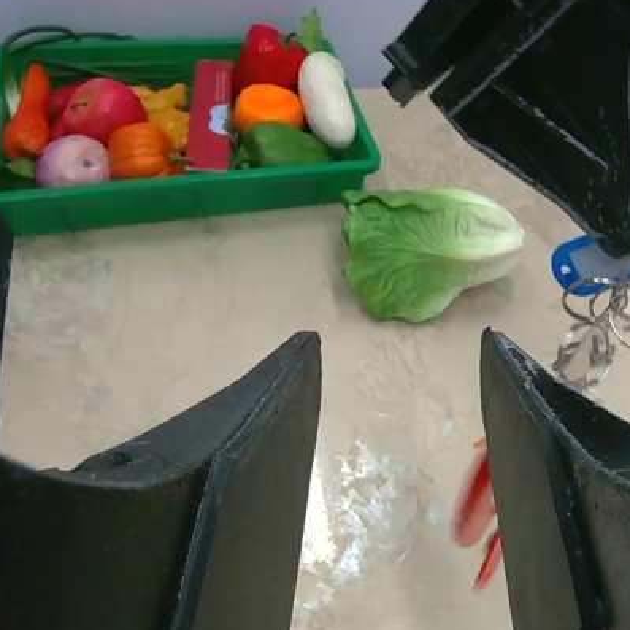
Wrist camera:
Q1. If two balls were rolled at equal speed straight from the camera, one to the green lettuce leaf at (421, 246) and one to the blue tag at (576, 259), which object would be hit first, the green lettuce leaf or the blue tag at (576, 259)?
A1. the blue tag

Q2. Starting at the camera, which would the arm touch after the longer straight move, the green lettuce leaf or the blue tag at (576, 259)?
A2. the green lettuce leaf

Q3. In the picture, if the blue tag at (576, 259) slid a little to the right, would the sideways gap between the blue tag at (576, 259) and the green lettuce leaf widen?
A3. yes

Q4. If you kept only the pixel columns with index above width / 2, would the green lettuce leaf still be visible?
A4. yes

